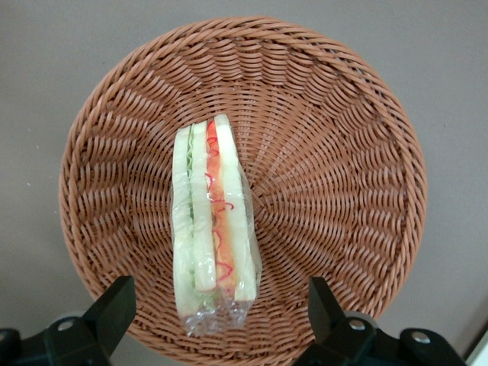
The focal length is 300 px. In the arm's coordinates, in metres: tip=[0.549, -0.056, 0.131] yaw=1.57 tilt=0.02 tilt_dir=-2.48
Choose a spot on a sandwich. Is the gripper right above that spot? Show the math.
Sandwich: pixel (211, 229)
Spot straight below the gripper: (225, 273)
Offset right in the picture ≈ -0.010 m
Offset up in the picture ≈ 0.021 m
Picture right, in the arm's axes = (cos(yaw), sin(yaw)) = (cos(1.57), sin(1.57)) = (0.001, 1.000)
Picture up, in the arm's axes = (-sin(yaw), cos(yaw)) = (-1.000, 0.001)
Move = offset right · picture right + offset up · picture up = -0.010 · (0.001, 1.000) + 0.021 · (-1.000, 0.001) = (-0.021, -0.010) m
New position = tip + move = (0.549, -0.056) + (-0.021, -0.010) = (0.528, -0.066) m
Length of the move = √((-0.021)² + (-0.010)²) = 0.023 m
Lined up (within 0.02 m)? 0.023 ≥ 0.02, so no
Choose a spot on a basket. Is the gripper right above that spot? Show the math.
Basket: pixel (335, 152)
Spot straight below the gripper: (225, 273)
Offset right in the picture ≈ 0.093 m
Offset up in the picture ≈ 0.065 m
Picture right, in the arm's axes = (cos(yaw), sin(yaw)) = (cos(1.57), sin(1.57)) = (0.001, 1.000)
Picture up, in the arm's axes = (-sin(yaw), cos(yaw)) = (-1.000, 0.001)
Move = offset right · picture right + offset up · picture up = 0.093 · (0.001, 1.000) + 0.065 · (-1.000, 0.001) = (-0.065, 0.093) m
New position = tip + move = (0.549, -0.056) + (-0.065, 0.093) = (0.484, 0.037) m
Length of the move = √((-0.065)² + 0.093²) = 0.113 m
Lined up (within 0.02 m)? 0.113 ≥ 0.02, so no
